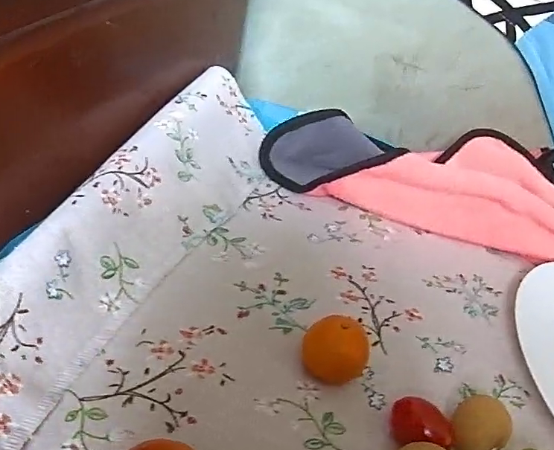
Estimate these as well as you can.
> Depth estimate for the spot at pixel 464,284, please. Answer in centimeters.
32.9 centimeters.
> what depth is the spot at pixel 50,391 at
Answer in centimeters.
20.1 centimeters.
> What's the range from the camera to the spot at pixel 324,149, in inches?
14.8 inches.
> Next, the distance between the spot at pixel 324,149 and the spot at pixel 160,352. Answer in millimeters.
199 millimeters.
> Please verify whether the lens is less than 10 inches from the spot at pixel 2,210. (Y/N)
Y.
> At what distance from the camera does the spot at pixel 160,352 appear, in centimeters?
23.0 centimeters.
